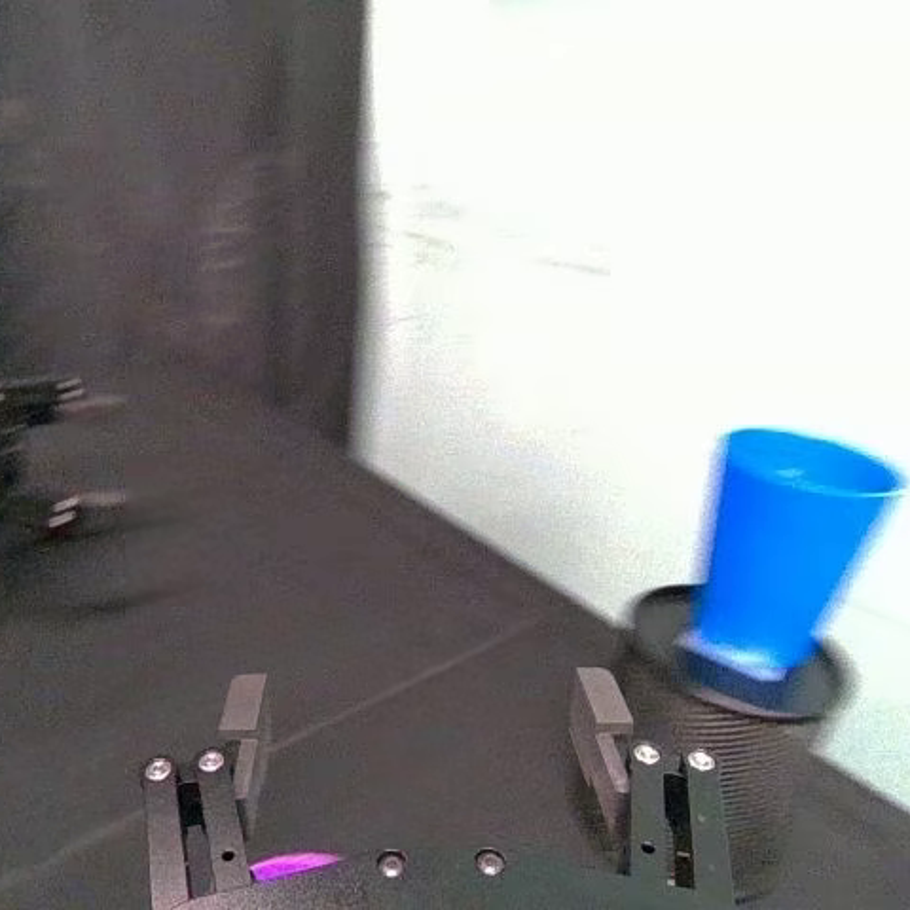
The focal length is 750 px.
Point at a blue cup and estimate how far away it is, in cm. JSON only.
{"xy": [799, 507], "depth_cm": 25.6}
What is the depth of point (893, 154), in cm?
52.4
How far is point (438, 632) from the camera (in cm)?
45.0
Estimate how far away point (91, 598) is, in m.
0.455
